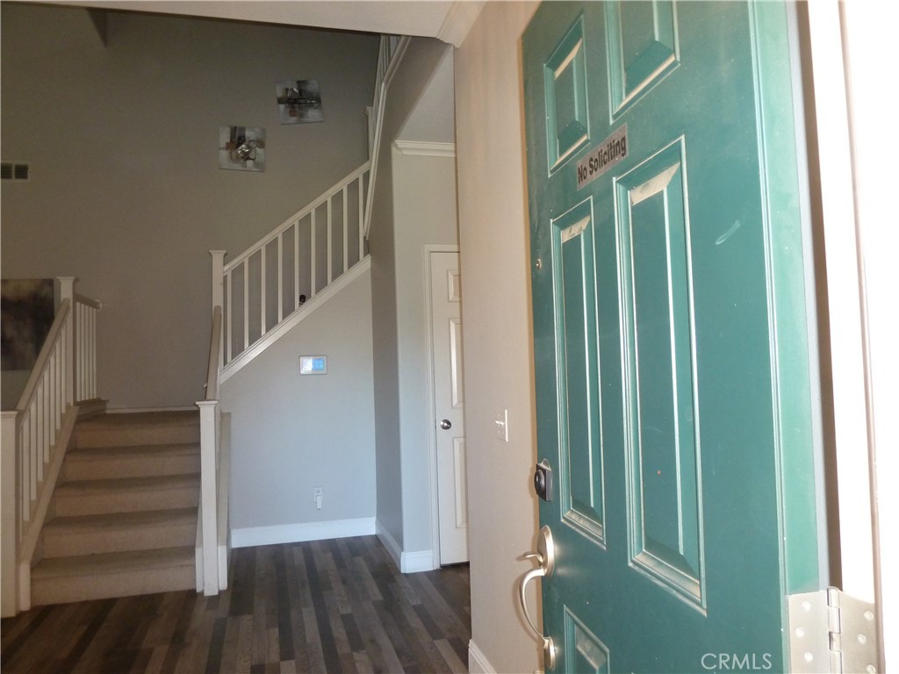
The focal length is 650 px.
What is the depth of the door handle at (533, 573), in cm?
139.6
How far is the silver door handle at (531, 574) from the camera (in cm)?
139.6
